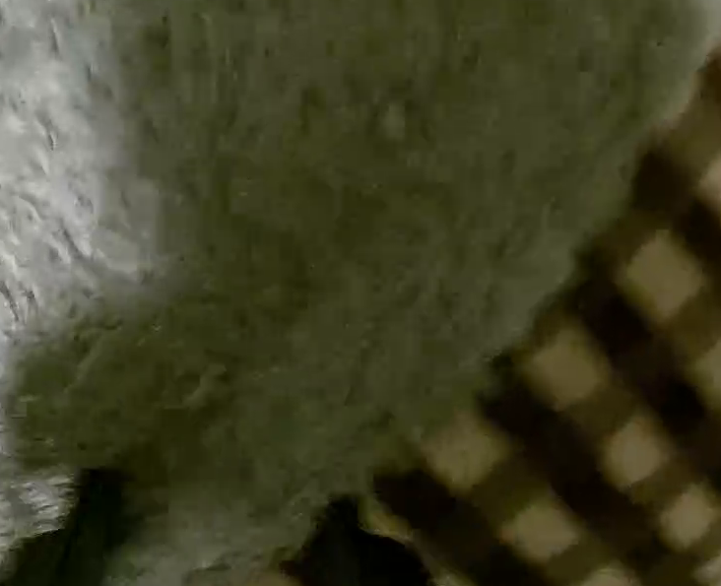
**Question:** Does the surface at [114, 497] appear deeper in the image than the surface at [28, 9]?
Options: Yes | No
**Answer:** Yes

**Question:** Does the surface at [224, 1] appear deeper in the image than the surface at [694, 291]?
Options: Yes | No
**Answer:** No

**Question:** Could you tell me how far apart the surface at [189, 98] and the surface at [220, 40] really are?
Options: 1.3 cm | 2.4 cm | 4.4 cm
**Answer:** 1.3 cm

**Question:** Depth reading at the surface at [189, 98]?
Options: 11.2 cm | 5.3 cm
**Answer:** 11.2 cm

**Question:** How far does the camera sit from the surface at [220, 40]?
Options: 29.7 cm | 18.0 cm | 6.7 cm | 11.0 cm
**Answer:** 11.0 cm

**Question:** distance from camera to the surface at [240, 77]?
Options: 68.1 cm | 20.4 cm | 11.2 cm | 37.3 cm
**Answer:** 11.2 cm

